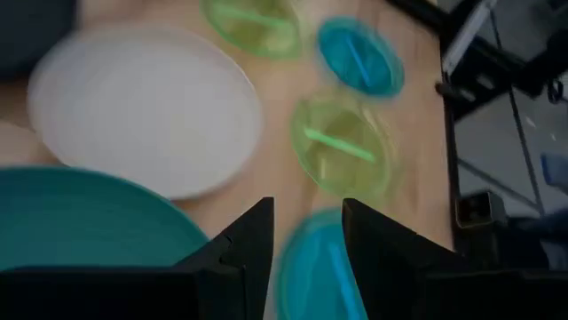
Q: Need to know: does aligning with the cyan plate at (324, 266) require a leftward move of the jaws?
(1) No (2) Yes
A: 1
Q: how far till the fingertips are even with the cyan plate at (324, 266)
(1) 0.264m (2) 0.126m
A: 2
Q: Teleop check: in the wrist view, should I jog up or down to line up with the cyan plate at (324, 266), and how far?
(1) 0.130m up (2) 0.130m down
A: 2
